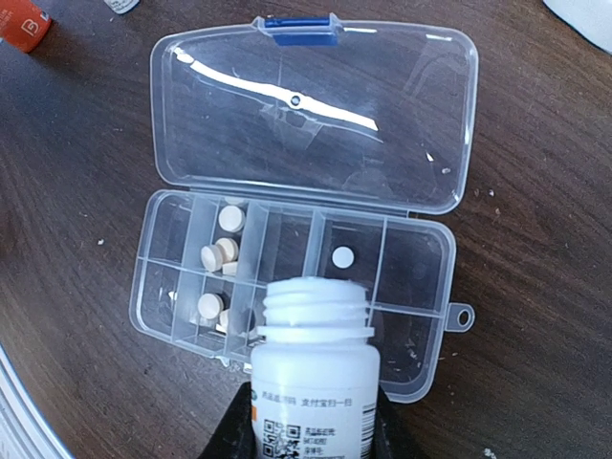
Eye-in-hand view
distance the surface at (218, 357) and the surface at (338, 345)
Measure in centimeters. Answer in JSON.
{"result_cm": 8.7}
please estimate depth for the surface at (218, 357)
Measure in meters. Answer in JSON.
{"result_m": 0.132}
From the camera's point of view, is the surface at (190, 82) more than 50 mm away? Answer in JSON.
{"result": true}
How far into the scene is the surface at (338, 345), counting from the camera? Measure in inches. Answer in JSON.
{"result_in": 2.6}
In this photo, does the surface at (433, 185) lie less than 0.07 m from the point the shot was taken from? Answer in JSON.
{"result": false}
